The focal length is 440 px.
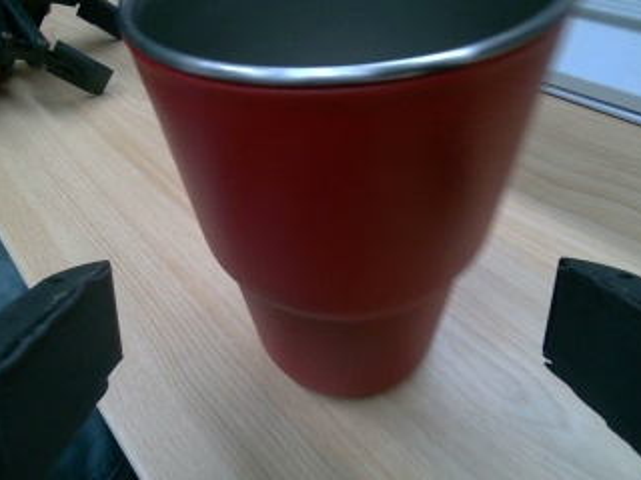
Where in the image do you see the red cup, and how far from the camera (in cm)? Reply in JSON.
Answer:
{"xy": [339, 189], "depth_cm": 8.1}

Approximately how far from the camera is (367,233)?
0.294ft

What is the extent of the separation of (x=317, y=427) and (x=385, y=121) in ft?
0.398

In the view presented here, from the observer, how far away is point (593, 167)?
23.7 centimetres

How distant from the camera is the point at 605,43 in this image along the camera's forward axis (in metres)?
0.290

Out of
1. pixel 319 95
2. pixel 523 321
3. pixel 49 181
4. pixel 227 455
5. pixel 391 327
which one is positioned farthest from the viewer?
pixel 49 181

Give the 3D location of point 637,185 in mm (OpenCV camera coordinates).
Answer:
(158, -28, 227)

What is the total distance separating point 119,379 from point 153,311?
0.032 metres

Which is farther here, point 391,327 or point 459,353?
point 459,353

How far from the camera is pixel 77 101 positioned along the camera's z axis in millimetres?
310

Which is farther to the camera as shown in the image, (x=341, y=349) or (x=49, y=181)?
(x=49, y=181)

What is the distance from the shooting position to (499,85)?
7.3 centimetres

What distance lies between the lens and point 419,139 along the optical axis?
0.074 metres

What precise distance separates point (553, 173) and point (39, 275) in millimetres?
267

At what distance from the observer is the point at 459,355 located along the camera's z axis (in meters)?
0.171

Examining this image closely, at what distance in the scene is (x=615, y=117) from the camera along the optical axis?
0.262 m

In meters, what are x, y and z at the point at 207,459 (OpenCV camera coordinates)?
(-0.040, 0.077, 0.149)

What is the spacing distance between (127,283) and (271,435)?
10.0 centimetres
